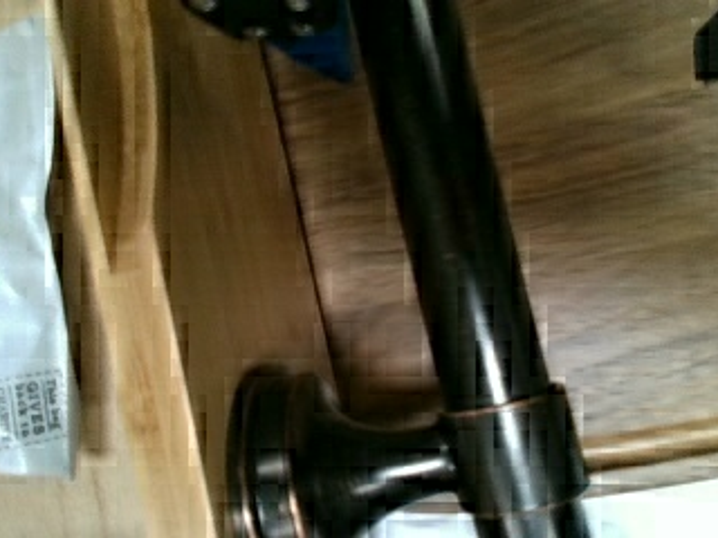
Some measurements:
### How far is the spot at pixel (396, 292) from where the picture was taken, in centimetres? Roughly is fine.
21 cm

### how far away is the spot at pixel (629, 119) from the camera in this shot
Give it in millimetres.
194 mm

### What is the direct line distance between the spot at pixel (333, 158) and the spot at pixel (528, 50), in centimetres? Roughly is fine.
7 cm

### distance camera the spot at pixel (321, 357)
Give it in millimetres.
205 mm

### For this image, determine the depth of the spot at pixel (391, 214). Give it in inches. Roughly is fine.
8 in

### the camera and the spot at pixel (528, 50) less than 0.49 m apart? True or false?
true

